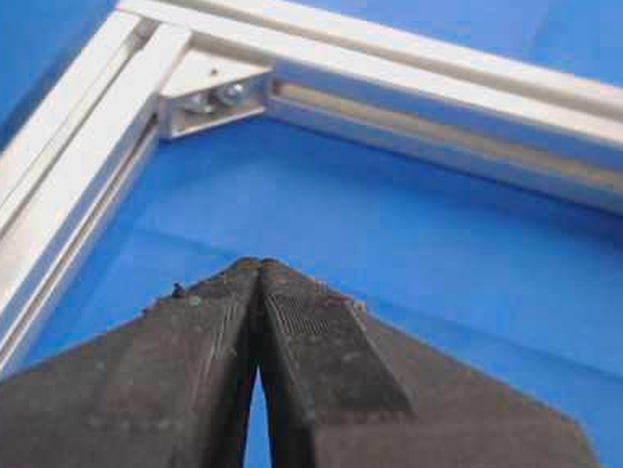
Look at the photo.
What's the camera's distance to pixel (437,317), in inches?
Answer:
11.9 inches from the camera.
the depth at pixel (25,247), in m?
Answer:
About 0.270 meters.
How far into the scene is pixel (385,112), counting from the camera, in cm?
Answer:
The depth is 34.6 centimeters.
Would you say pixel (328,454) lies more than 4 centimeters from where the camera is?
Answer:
Yes
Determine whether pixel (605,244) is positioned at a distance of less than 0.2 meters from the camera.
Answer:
No
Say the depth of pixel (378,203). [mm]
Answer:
It's 333 millimeters away.
